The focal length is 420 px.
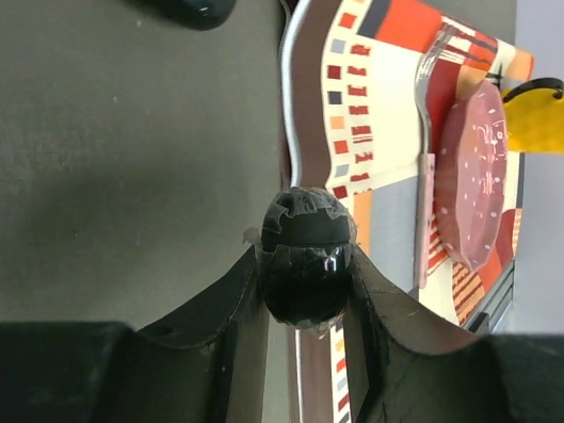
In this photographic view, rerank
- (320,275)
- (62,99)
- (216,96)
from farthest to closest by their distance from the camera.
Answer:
(216,96) → (62,99) → (320,275)

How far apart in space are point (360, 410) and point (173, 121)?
0.116 m

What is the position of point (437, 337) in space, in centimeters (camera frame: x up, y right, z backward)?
(-2.1, 2.6, -6.9)

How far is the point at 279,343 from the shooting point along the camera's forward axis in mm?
218

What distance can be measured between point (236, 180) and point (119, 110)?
0.059 m

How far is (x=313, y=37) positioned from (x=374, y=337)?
171mm

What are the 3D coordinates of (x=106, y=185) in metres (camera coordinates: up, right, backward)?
(0.008, -0.057, -0.138)

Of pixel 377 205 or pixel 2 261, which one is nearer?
pixel 2 261

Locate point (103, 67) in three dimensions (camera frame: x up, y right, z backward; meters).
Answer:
(0.046, -0.056, -0.133)

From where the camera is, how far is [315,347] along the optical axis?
24.3 cm

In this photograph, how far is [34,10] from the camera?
0.382 feet

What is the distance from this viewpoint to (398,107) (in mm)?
298

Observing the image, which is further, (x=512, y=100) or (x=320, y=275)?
(x=512, y=100)

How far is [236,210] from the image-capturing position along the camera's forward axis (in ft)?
0.604

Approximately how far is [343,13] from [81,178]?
0.509 feet

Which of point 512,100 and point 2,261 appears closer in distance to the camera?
point 2,261

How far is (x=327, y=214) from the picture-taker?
0.108 metres

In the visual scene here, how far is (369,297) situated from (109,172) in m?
0.094

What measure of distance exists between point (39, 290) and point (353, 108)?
190mm

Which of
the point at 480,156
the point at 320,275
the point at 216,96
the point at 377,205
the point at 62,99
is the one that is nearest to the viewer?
the point at 320,275

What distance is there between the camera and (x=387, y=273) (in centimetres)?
31.0

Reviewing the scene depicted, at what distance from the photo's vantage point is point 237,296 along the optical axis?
0.096 m

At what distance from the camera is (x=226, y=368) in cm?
6.6
